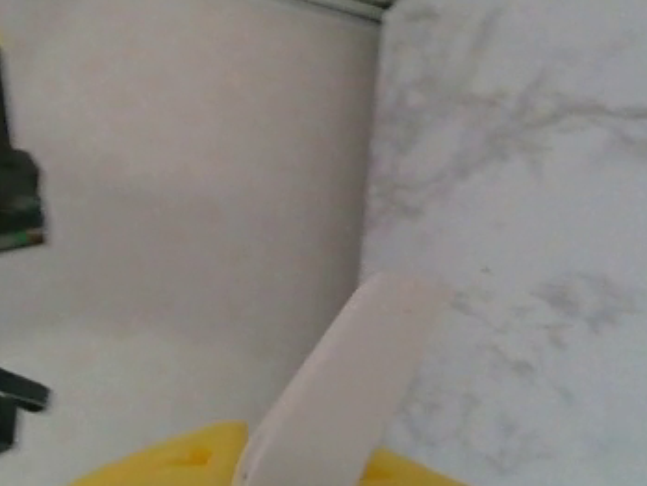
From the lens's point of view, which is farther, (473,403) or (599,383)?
(473,403)

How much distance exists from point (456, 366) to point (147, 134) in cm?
40.0

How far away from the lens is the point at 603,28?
0.476 m

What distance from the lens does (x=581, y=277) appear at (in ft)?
1.525

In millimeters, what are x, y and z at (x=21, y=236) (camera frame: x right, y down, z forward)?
(-97, -2, 229)

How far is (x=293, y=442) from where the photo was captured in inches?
2.59

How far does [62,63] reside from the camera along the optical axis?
0.733 metres

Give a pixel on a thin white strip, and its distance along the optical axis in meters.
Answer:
[334,405], 0.068 meters

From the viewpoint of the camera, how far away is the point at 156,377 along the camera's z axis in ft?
2.414

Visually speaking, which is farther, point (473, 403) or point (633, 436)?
point (473, 403)

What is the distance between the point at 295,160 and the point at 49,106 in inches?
10.68

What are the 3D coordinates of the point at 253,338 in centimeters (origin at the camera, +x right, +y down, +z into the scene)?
(-7.5, 10.0, 77.7)

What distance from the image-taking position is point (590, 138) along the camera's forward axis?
0.475m

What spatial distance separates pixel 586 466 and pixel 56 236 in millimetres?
517

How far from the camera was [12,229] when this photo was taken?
227 mm

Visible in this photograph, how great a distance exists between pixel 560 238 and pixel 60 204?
479 millimetres

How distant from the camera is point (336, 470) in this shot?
6.5 cm

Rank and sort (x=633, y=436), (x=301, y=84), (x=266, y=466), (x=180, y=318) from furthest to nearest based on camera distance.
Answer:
(x=301, y=84) > (x=180, y=318) > (x=633, y=436) > (x=266, y=466)
